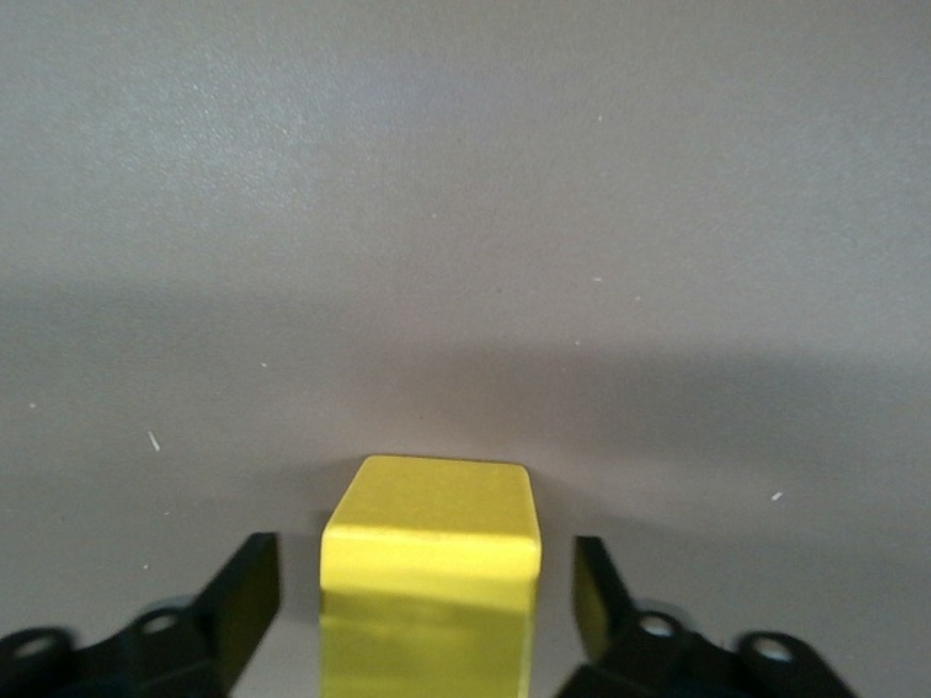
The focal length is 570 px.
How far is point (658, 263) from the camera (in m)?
0.16
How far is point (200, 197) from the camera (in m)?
0.16
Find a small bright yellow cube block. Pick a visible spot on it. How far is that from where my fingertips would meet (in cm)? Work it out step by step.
Where the fingertips would meet: at (432, 556), depth ≈ 16.4 cm
Small bright yellow cube block: at (431, 538), depth ≈ 12.7 cm
Ahead = object depth − fingertip depth = 12.7 − 16.4 = -3.7 cm
Right of the fingertips ≈ 0.2 cm
Down from the fingertips ≈ -1.7 cm
Straight-line distance = √(ahead² + right² + down²) = √((-3.7)² + 0.2² + (-1.7)²) = 4.1 cm
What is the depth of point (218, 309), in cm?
16.6
